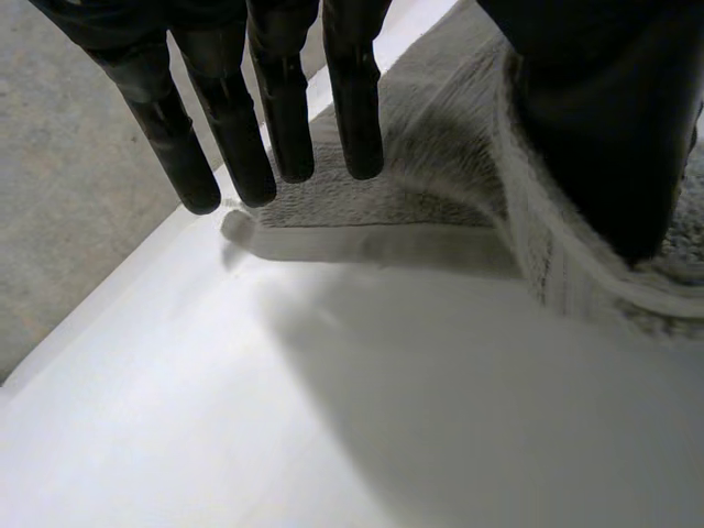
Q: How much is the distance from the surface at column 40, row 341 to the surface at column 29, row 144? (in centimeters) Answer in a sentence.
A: In the real scene, the surface at column 40, row 341 and the surface at column 29, row 144 are separated by 25.7cm, point to point.
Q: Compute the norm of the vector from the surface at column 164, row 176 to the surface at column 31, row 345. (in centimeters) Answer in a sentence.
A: Between the surface at column 164, row 176 and the surface at column 31, row 345, the distance is 28.8cm.
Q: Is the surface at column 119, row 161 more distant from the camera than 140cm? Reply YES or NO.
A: NO.
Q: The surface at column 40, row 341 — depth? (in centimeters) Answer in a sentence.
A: Seen from the camera, the surface at column 40, row 341 lies at a depth of 57.7cm.
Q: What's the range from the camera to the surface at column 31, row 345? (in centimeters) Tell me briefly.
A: The surface at column 31, row 345 sits 57.3cm from the camera.
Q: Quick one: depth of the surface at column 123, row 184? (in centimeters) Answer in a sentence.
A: Looking through the camera, the surface at column 123, row 184 is about 57.7cm away.
